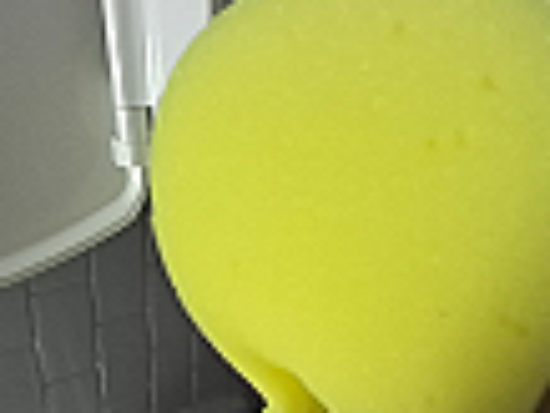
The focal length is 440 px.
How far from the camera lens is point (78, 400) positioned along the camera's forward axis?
73.5cm

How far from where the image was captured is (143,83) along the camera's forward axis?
29.5cm

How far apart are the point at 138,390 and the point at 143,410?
52 millimetres

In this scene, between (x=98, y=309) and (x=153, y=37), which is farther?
(x=98, y=309)

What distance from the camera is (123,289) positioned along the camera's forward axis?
0.714 metres

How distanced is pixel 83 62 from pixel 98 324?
520mm

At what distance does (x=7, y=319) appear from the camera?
0.624 metres

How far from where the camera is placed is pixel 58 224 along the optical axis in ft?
1.031

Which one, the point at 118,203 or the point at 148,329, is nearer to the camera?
the point at 118,203

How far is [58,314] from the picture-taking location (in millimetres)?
665

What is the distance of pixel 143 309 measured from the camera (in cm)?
74.9

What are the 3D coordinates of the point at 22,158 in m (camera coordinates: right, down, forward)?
(-0.166, -0.032, 0.304)

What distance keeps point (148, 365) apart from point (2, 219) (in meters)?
0.564

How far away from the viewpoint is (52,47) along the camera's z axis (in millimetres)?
295

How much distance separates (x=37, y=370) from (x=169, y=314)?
0.207 metres

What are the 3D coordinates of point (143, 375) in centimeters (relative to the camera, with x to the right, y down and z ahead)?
(-23.4, 30.4, 79.7)

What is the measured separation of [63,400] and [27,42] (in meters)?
0.624

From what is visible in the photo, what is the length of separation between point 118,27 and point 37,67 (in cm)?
6.1

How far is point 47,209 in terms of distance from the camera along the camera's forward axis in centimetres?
31.2

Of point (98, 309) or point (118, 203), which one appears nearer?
point (118, 203)

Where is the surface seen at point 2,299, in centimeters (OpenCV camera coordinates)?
(-36.3, 12.5, 61.0)
